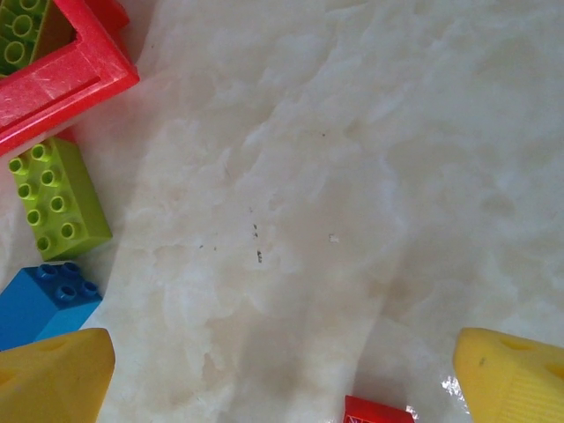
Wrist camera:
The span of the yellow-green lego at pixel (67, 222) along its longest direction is 66 mm.
